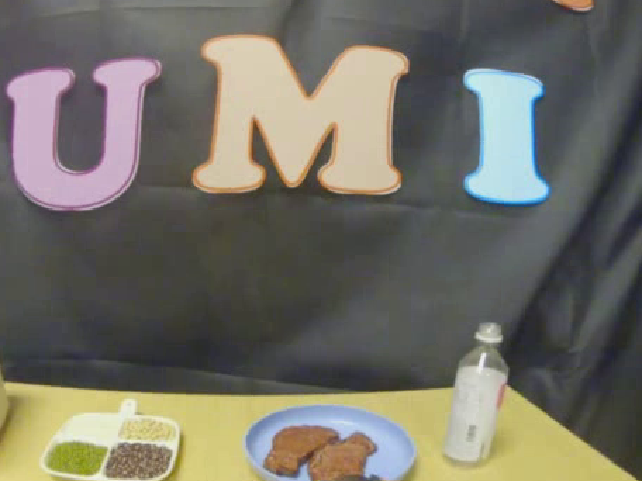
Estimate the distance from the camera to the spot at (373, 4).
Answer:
80.1 cm
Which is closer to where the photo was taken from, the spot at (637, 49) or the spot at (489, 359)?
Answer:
the spot at (489, 359)
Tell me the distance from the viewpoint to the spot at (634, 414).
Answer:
76.1 cm
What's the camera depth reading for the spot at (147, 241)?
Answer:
77.8 cm
